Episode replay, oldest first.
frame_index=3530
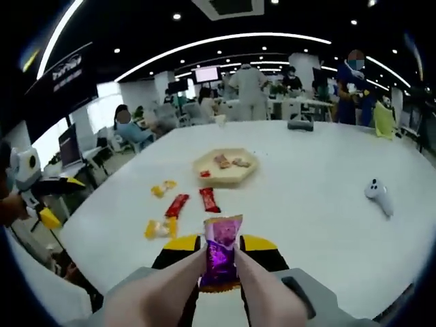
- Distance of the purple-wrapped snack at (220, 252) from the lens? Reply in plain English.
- I'd estimate 9.5 centimeters.
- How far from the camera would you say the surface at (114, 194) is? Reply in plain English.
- 44.2 centimeters.
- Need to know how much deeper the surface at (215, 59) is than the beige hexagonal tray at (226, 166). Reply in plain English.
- It's 446.0 centimeters farther away.
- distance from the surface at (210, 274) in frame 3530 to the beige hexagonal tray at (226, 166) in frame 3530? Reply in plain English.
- Around 39.8 centimeters, point to point.
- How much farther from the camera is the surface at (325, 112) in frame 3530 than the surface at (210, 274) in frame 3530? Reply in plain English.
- by 262.1 centimeters
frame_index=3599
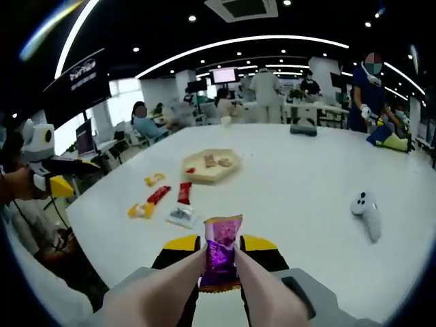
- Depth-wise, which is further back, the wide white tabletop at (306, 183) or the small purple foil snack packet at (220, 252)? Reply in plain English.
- The wide white tabletop, by depth.
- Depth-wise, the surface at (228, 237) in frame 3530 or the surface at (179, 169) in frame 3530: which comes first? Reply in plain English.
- The surface at (228, 237) in frame 3530 is closest.
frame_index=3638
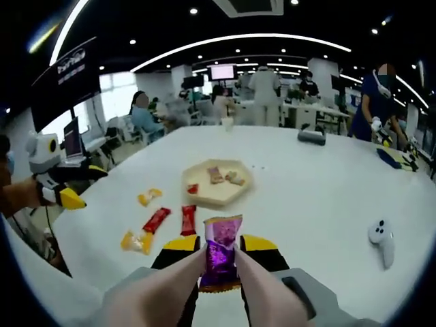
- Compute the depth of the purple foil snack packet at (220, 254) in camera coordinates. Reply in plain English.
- Roughly 9.2 centimeters from the viewpoint.
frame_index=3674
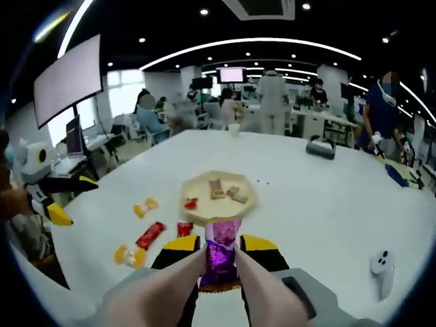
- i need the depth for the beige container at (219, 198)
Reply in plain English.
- Maybe 39.8 centimeters.
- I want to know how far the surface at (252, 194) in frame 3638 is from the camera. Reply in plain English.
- Around 37.9 centimeters.
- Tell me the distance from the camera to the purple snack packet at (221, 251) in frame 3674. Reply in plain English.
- About 9.3 centimeters.
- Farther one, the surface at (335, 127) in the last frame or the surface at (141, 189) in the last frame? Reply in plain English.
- The surface at (335, 127) in the last frame lies farther out.
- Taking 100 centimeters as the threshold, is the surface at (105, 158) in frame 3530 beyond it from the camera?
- Yes
